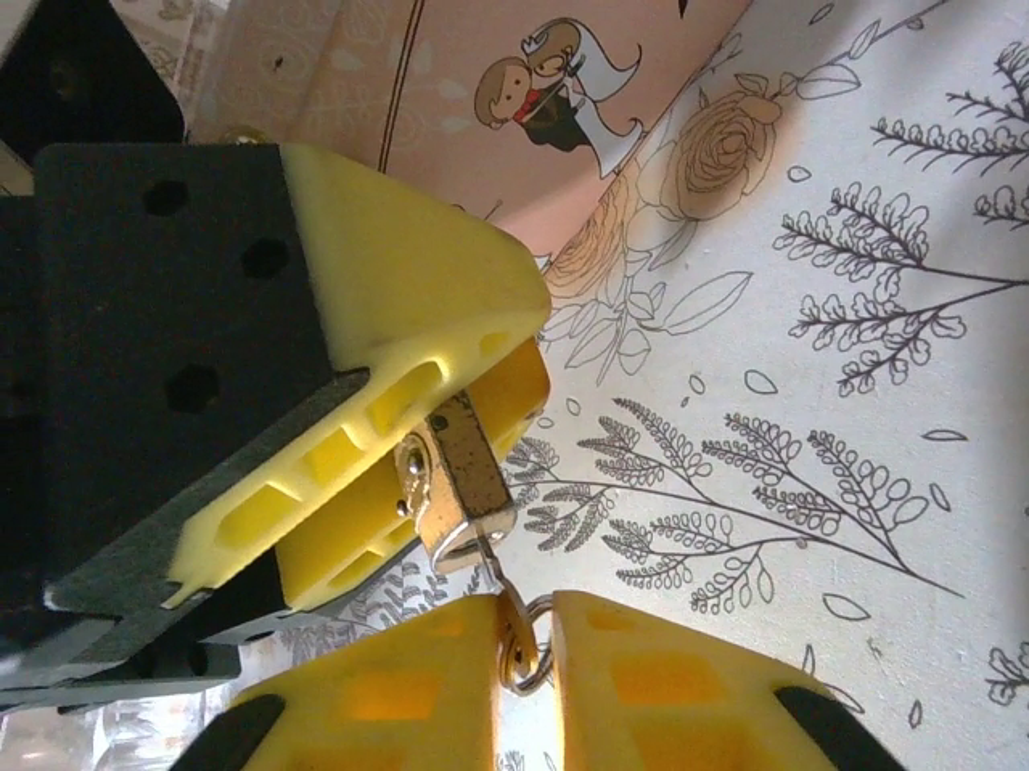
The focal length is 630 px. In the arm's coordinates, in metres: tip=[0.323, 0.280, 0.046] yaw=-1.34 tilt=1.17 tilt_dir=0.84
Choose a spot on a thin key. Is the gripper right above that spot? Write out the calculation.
Thin key: pixel (518, 619)
Spot straight below the gripper: (527, 623)
Gap right in the image ~ 0.001 m
Gap up in the image ~ 0.000 m
Image right, in the arm's axes = (cos(yaw), sin(yaw)) = (cos(-1.34), sin(-1.34)) = (0.229, -0.973)
Image up, in the arm's axes = (-sin(yaw), cos(yaw)) = (0.973, 0.229)
Move = gap right * image right + gap up * image up = 0.001 * (0.229, -0.973) + 0.000 * (0.973, 0.229) = (0.000, -0.001) m
New position = tip + move = (0.323, 0.280) + (0.000, -0.001) = (0.323, 0.279) m
Distance to move = sqrt(0.000**2 + (-0.001)**2) = 0.001 m
Lined up (within 0.02 m)? 0.001 < 0.02, so yes
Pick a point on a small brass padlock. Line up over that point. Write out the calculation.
Small brass padlock: pixel (455, 479)
Spot straight below the gripper: (527, 623)
Gap right in the image ~ 0.004 m
Gap up in the image ~ 0.018 m
Image right, in the arm's axes = (cos(yaw), sin(yaw)) = (cos(-1.34), sin(-1.34)) = (0.229, -0.973)
Image up, in the arm's axes = (-sin(yaw), cos(yaw)) = (0.973, 0.229)
Move = gap right * image right + gap up * image up = 0.004 * (0.229, -0.973) + 0.018 * (0.973, 0.229) = (0.018, 0.000) m
New position = tip + move = (0.323, 0.280) + (0.018, 0.000) = (0.341, 0.280) m
Distance to move = sqrt(0.018**2 + 0.000**2) = 0.018 m
Lined up already (within 0.02 m)? 0.018 < 0.02, so yes
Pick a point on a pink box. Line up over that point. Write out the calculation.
Pink box: pixel (483, 97)
Spot straight below the gripper: (527, 623)
Gap right in the image ~ 0.003 m
Gap up in the image ~ 0.098 m
Image right, in the arm's axes = (cos(yaw), sin(yaw)) = (cos(-1.34), sin(-1.34)) = (0.229, -0.973)
Image up, in the arm's axes = (-sin(yaw), cos(yaw)) = (0.973, 0.229)
Move = gap right * image right + gap up * image up = 0.003 * (0.229, -0.973) + 0.098 * (0.973, 0.229) = (0.096, 0.020) m
New position = tip + move = (0.323, 0.280) + (0.096, 0.020) = (0.419, 0.300) m
Distance to move = sqrt(0.096**2 + 0.020**2) = 0.098 m
Lined up already (within 0.02 m)? 0.098 >= 0.02, so no
